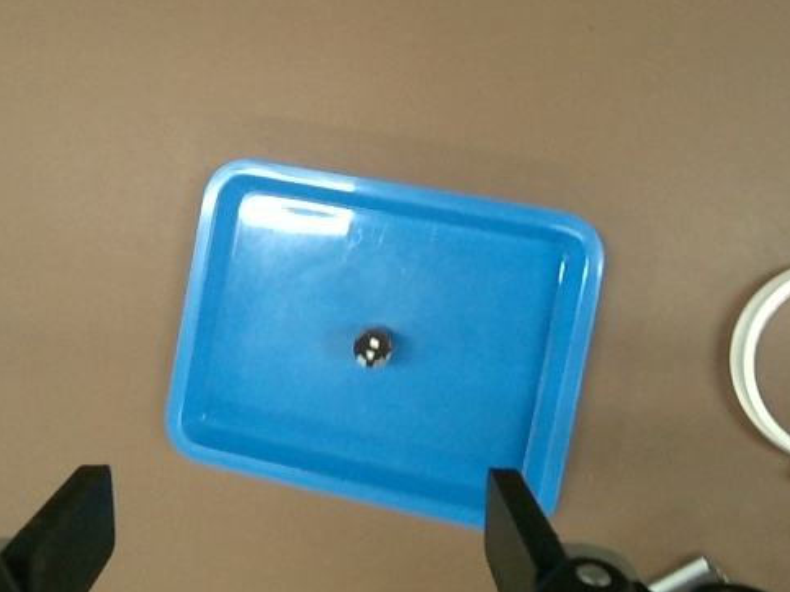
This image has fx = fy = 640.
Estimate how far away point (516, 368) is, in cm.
53.4
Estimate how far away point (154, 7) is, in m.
0.572
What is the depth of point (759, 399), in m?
0.490
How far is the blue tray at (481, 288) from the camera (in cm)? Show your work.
Real size ≈ 32.8 cm
Opposite edges: (185, 311), (580, 380)
Size in pixels = √((580 - 185)² + (380 - 311)²) = 401 px
Distance = focal length × real size / size in pixels = 640 × 32.8 / 401 = 52.3 cm
